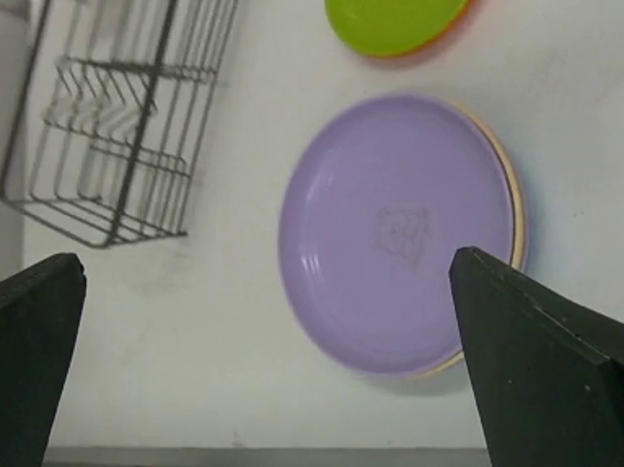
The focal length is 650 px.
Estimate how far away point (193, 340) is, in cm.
63.3
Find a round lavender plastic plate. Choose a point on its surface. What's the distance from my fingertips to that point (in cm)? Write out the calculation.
Where the fingertips would meet: at (265, 263), depth ≈ 14.9 cm
Round lavender plastic plate: at (399, 184), depth ≈ 47.7 cm
Forward = object depth − fingertip depth = 47.7 − 14.9 = 32.8 cm
Right of the fingertips ≈ 8.8 cm
Down from the fingertips ≈ -1.6 cm
Straight-line distance = √(forward² + right² + down²) = √(32.8² + 8.8² + (-1.6)²) = 34.0 cm
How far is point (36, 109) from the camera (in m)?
0.929
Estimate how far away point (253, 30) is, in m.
0.647
